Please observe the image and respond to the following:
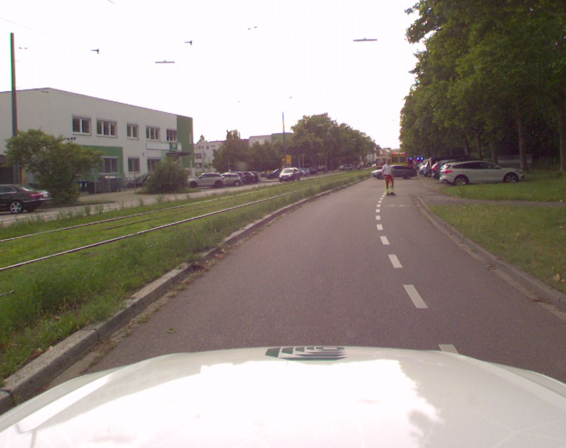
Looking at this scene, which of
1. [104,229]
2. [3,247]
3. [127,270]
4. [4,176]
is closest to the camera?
[127,270]

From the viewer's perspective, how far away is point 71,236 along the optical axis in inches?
483

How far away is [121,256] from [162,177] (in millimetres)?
32751

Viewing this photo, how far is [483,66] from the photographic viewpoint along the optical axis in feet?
79.1

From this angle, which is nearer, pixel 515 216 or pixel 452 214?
pixel 515 216

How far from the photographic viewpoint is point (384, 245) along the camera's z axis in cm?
895

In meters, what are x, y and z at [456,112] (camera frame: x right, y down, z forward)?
(10.22, -6.50, 27.53)

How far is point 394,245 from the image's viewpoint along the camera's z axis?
8.81 m

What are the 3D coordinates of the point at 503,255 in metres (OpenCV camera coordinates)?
(3.22, 0.43, 7.03)

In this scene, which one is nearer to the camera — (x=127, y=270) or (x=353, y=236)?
(x=127, y=270)

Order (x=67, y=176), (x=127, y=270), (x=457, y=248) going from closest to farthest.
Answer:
(x=127, y=270) < (x=457, y=248) < (x=67, y=176)

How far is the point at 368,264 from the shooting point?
743 cm

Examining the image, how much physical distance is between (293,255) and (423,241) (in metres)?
2.62

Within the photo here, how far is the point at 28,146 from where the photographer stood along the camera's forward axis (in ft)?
91.8

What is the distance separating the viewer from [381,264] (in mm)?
7313

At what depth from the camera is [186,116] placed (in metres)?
67.1

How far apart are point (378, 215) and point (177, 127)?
55.5 meters

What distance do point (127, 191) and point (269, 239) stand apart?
3739 cm

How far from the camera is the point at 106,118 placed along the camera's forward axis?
163 feet

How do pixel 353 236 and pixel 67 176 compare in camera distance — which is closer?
pixel 353 236

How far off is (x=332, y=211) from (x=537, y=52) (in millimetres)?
22527

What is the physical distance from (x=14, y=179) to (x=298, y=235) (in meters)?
28.3

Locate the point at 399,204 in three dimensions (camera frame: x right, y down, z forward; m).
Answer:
(4.29, -0.75, 17.55)
